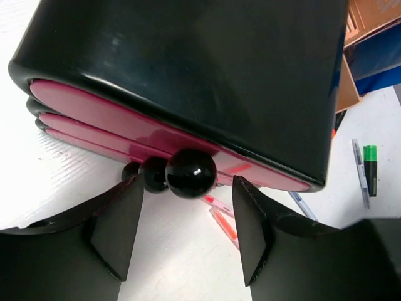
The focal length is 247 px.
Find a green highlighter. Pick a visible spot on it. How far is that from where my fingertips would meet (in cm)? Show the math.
Where the fingertips would meet: at (186, 180), depth ~ 14.9 cm
Green highlighter: at (371, 169), depth ~ 49.7 cm
Forward = object depth - fingertip depth = 49.7 - 14.9 = 34.8 cm
Right of the fingertips ~ 36.4 cm
Down from the fingertips ~ 1.7 cm
Total distance = sqrt(forward**2 + right**2 + down**2) = sqrt(34.8**2 + 36.4**2 + 1.7**2) = 50.4 cm
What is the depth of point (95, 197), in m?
0.10
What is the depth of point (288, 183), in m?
0.16
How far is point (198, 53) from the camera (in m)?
0.12
